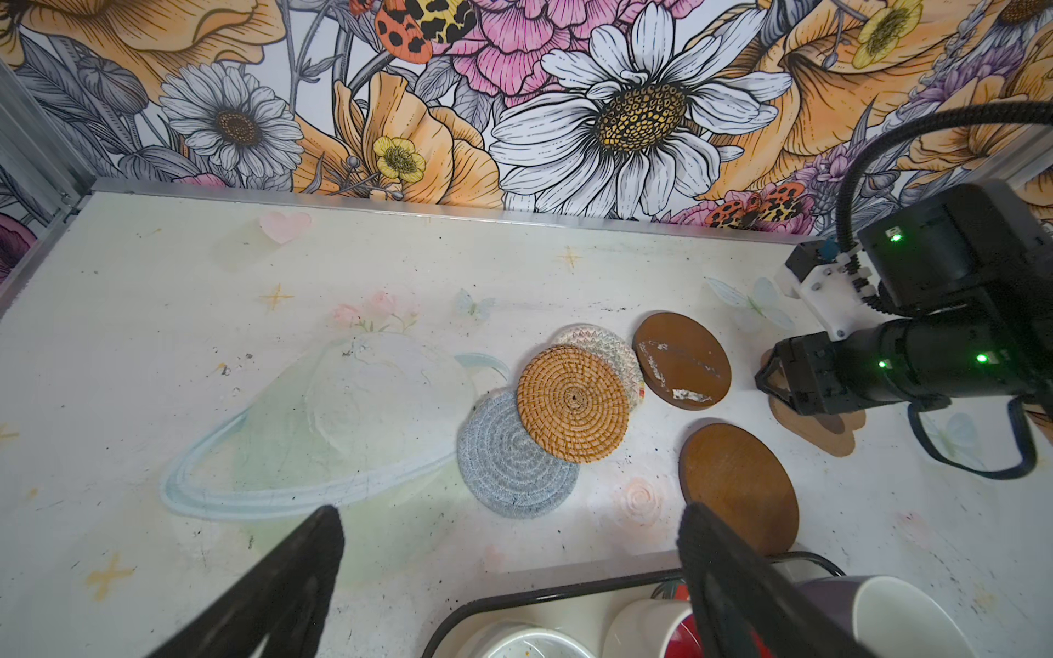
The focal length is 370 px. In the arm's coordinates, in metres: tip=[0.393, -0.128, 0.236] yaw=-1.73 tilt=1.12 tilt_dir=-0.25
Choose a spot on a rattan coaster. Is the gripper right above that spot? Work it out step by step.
Rattan coaster: pixel (572, 398)
Going straight down, the gripper lands at: (455, 585)
Offset right in the image ≈ 0.098 m
Offset up in the image ≈ 0.137 m
Image right, in the arm's axes = (cos(yaw), sin(yaw)) = (cos(-1.73), sin(-1.73)) = (-0.159, -0.987)
Image up, in the arm's axes = (-sin(yaw), cos(yaw)) = (0.987, -0.159)
Move = offset right * image right + offset up * image up = 0.098 * (-0.159, -0.987) + 0.137 * (0.987, -0.159) = (0.120, -0.119) m
Goal = tip + move = (0.393, -0.128) + (0.120, -0.119) = (0.513, -0.247) m
Distance to move = sqrt(0.120^2 + (-0.119)^2) = 0.169 m
Lined up (within 0.02 m)? 0.169 >= 0.02, so no
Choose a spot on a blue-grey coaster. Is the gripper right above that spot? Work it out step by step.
Blue-grey coaster: pixel (521, 481)
Going straight down, the gripper lands at: (455, 585)
Offset right in the image ≈ 0.049 m
Offset up in the image ≈ 0.068 m
Image right, in the arm's axes = (cos(yaw), sin(yaw)) = (cos(-1.73), sin(-1.73)) = (-0.159, -0.987)
Image up, in the arm's axes = (-sin(yaw), cos(yaw)) = (0.987, -0.159)
Move = offset right * image right + offset up * image up = 0.049 * (-0.159, -0.987) + 0.068 * (0.987, -0.159) = (0.059, -0.059) m
Goal = tip + move = (0.393, -0.128) + (0.059, -0.059) = (0.452, -0.187) m
Distance to move = sqrt(0.059^2 + (-0.059)^2) = 0.083 m
Lined up (within 0.02 m)? 0.083 >= 0.02, so no
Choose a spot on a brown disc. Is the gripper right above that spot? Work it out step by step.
Brown disc: pixel (685, 366)
Going straight down, the gripper lands at: (455, 585)
Offset right in the image ≈ 0.232 m
Offset up in the image ≈ 0.182 m
Image right, in the arm's axes = (cos(yaw), sin(yaw)) = (cos(-1.73), sin(-1.73)) = (-0.159, -0.987)
Image up, in the arm's axes = (-sin(yaw), cos(yaw)) = (0.987, -0.159)
Move = offset right * image right + offset up * image up = 0.232 * (-0.159, -0.987) + 0.182 * (0.987, -0.159) = (0.143, -0.258) m
Goal = tip + move = (0.393, -0.128) + (0.143, -0.258) = (0.536, -0.386) m
Distance to move = sqrt(0.143^2 + (-0.258)^2) = 0.295 m
Lined up (within 0.02 m)? 0.295 >= 0.02, so no
